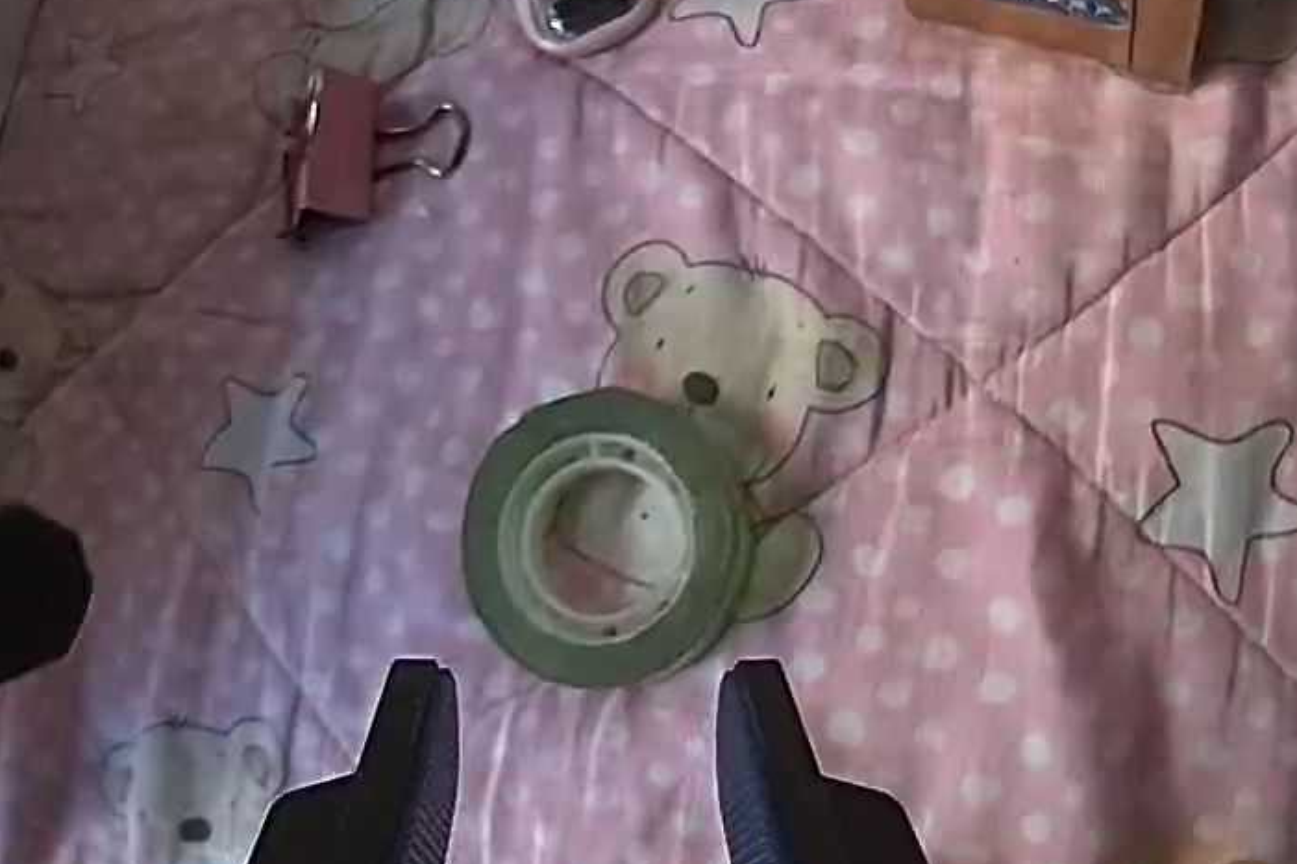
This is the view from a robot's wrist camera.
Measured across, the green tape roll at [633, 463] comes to 49 millimetres.
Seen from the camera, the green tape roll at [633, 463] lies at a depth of 186 millimetres.
